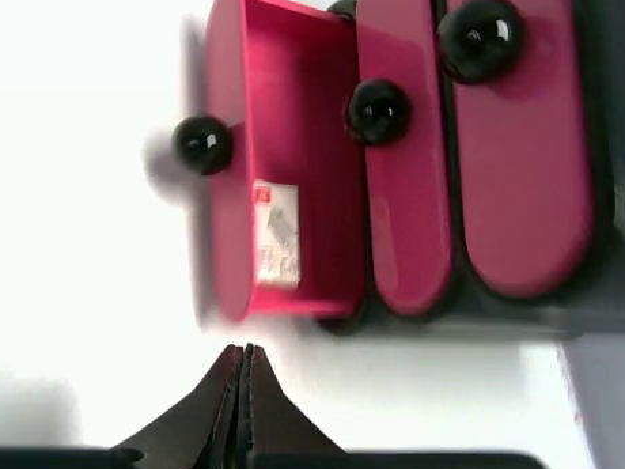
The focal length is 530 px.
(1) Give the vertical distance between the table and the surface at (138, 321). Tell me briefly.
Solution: It's 0.0 inches up.
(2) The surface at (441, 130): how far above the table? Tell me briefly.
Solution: Its height is 4.8 inches.
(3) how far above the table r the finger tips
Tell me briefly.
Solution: The tips are 5.3 inches up.
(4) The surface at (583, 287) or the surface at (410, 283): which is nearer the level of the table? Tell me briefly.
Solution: The surface at (410, 283) is lower.
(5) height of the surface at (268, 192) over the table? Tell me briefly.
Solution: Its height is 1.2 inches.
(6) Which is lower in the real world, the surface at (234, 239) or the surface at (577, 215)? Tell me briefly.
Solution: The surface at (234, 239) is lower.
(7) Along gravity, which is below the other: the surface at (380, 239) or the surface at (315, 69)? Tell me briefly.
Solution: It's the surface at (315, 69).
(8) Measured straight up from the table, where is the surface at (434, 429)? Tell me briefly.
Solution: Its height is 0.0 inches.
